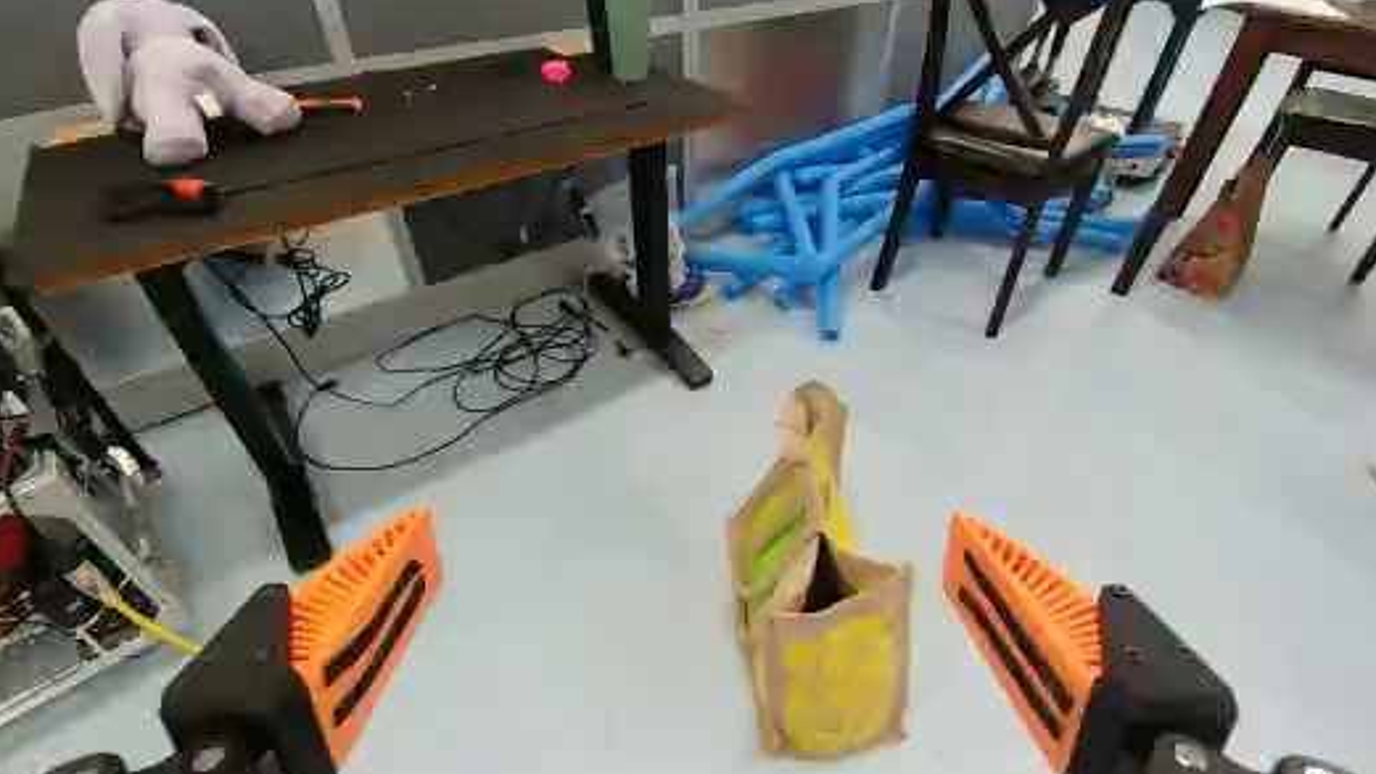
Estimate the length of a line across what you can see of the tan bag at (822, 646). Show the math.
Real span ≈ 31.4 cm
Edges: (819, 757), (825, 540)
Span in pixels = √((825 − 819)² + (757 − 540)²) = 217 px
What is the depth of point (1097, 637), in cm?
12.8
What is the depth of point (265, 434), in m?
1.149
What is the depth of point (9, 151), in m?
1.071
